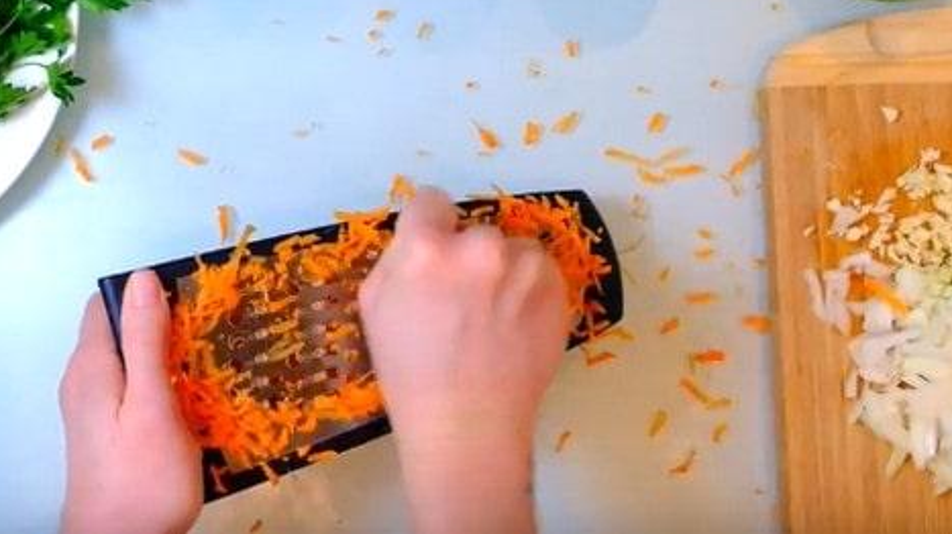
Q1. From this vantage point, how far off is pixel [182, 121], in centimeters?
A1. From the lens, pixel [182, 121] is about 89.5 centimetres away.

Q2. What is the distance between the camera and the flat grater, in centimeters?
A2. In this image, the depth of the flat grater is roughly 81.2 centimetres.

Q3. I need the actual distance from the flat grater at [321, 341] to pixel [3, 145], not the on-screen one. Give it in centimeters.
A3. The distance separating the flat grater at [321, 341] and pixel [3, 145] is roughly 18.8 centimetres.

